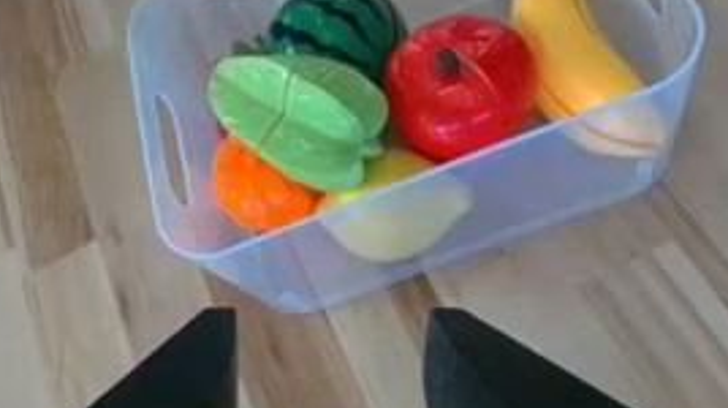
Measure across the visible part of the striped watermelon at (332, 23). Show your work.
Physical span ≈ 4.9 cm
Opposite edges: (282, 7), (395, 43)
Span in pixels = sqrt((395 - 282)^2 + (43 - 7)^2) = 119 px
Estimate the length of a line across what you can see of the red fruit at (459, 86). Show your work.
Physical span ≈ 5.3 cm
Opposite edges: (390, 98), (532, 74)
Span in pixels = sqrt((532 - 390)^2 + (98 - 74)^2) = 144 px
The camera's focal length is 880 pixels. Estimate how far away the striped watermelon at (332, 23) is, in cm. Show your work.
Depth = focal length * physical span / span in pixels = 880 * 4.9 / 119 = 36.2 cm
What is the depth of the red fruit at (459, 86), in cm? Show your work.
Depth = focal length * physical span / span in pixels = 880 * 5.3 / 144 = 32.4 cm
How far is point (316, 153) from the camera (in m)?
0.319
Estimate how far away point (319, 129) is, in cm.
31.6
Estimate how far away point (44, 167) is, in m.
0.462
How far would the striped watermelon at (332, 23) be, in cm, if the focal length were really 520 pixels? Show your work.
Depth = focal length * physical span / span in pixels = 520 * 4.9 / 119 = 21.4 cm
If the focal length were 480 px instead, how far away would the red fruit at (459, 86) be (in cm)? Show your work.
Depth = focal length * physical span / span in pixels = 480 * 5.3 / 144 = 17.7 cm
